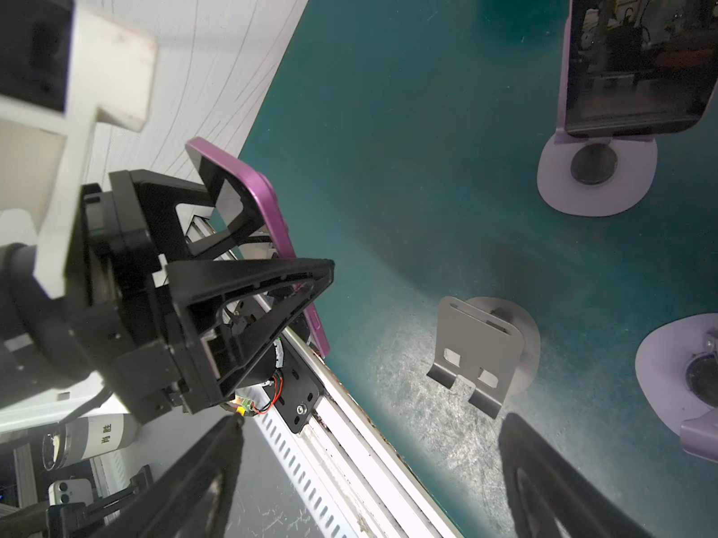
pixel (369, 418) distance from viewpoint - 35 centimeters.
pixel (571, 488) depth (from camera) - 6 centimeters.
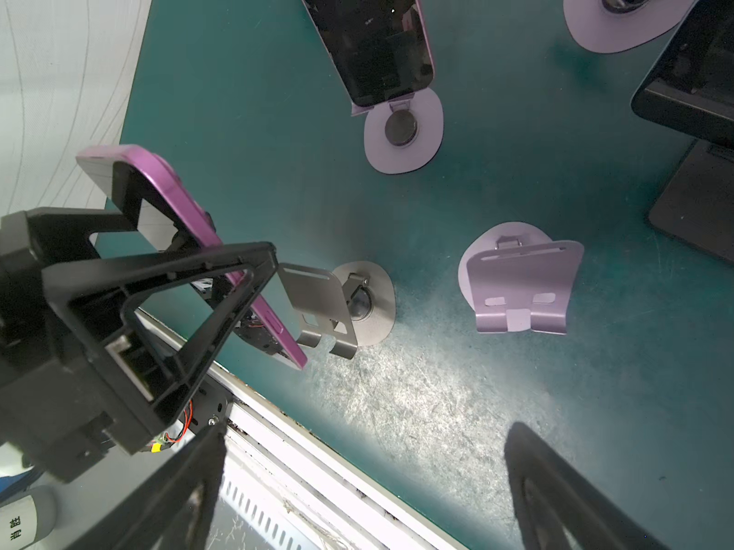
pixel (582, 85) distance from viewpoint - 25 centimeters.
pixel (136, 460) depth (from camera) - 46 centimeters.
